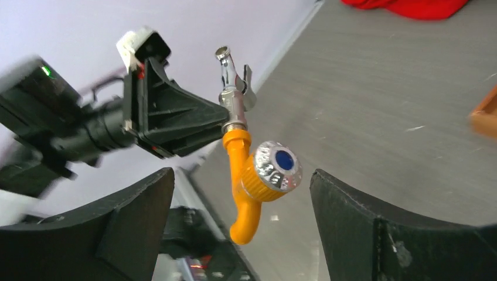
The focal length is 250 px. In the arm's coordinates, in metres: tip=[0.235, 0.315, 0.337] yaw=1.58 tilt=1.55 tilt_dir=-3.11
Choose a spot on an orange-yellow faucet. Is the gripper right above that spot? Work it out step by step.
Orange-yellow faucet: at (266, 171)
Going straight down, the gripper lands at: (377, 270)
Gap right in the image ~ 0.000 m
Gap up in the image ~ 0.018 m
Image right, in the arm's axes = (cos(yaw), sin(yaw)) = (cos(1.58), sin(1.58)) = (-0.009, 1.000)
Image up, in the arm's axes = (-sin(yaw), cos(yaw)) = (-1.000, -0.009)
Move = gap right * image right + gap up * image up = 0.000 * (-0.009, 1.000) + 0.018 * (-1.000, -0.009) = (-0.018, 0.000) m
Target = tip + move = (0.235, 0.315) + (-0.018, 0.000) = (0.217, 0.315) m
Distance to move = sqrt((-0.018)**2 + 0.000**2) = 0.018 m
Lined up (within 0.02 m)? 0.018 < 0.02, so yes
